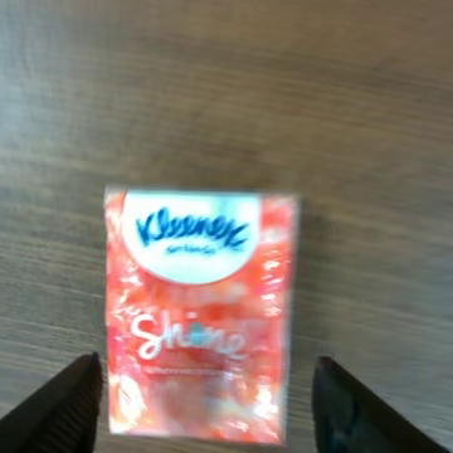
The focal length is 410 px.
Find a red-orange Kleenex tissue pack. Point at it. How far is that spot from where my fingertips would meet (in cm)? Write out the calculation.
Where the fingertips would meet: at (205, 375), depth ≈ 9.5 cm
Red-orange Kleenex tissue pack: at (200, 316), depth ≈ 11.1 cm
Forward = object depth − fingertip depth = 11.1 − 9.5 = 1.6 cm
Right of the fingertips ≈ -0.1 cm
Down from the fingertips ≈ -1.0 cm
Straight-line distance = √(forward² + right² + down²) = √(1.6² + (-0.1)² + (-1.0)²) = 1.9 cm
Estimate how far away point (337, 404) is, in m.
0.076
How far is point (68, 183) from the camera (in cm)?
13.9
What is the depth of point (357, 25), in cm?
12.9
